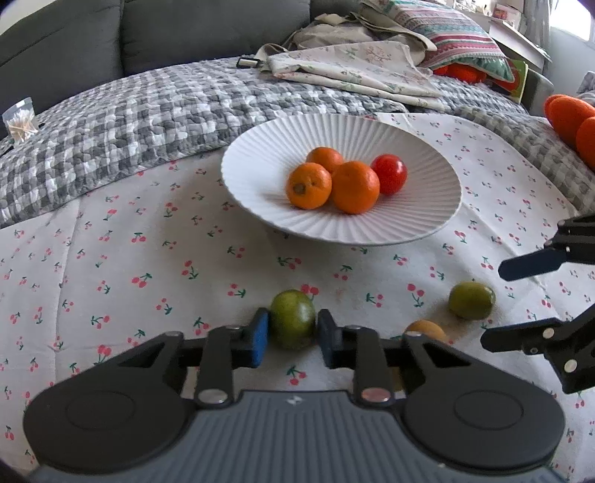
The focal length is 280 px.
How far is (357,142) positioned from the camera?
0.937 feet

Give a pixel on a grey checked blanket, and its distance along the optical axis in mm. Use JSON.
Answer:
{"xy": [130, 119], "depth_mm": 273}

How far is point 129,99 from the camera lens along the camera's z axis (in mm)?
300

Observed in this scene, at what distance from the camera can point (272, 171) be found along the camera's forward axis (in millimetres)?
246

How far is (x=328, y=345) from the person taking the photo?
4.26 inches

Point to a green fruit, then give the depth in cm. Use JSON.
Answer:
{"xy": [292, 320], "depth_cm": 13.9}

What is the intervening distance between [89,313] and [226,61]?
0.671 metres

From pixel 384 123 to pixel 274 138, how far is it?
0.130 meters

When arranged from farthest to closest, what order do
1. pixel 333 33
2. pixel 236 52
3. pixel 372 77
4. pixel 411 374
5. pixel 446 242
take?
pixel 236 52
pixel 333 33
pixel 372 77
pixel 446 242
pixel 411 374

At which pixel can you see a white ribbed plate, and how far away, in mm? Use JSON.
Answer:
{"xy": [428, 208], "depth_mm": 202}

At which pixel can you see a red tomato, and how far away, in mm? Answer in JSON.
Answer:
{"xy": [389, 174], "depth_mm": 221}

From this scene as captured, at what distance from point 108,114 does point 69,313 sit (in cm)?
26.4

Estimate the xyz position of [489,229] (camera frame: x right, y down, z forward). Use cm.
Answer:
(19.5, -2.0, 22.7)

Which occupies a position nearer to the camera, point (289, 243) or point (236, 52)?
point (289, 243)

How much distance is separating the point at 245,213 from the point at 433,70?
65.9 cm

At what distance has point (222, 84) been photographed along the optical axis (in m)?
0.346

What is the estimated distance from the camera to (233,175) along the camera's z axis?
212 mm

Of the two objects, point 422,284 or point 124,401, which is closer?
point 124,401

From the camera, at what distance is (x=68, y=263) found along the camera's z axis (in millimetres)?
196

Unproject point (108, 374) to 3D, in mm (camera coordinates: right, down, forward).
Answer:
(-51, 34, 58)

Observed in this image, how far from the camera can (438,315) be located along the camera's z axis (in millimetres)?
169
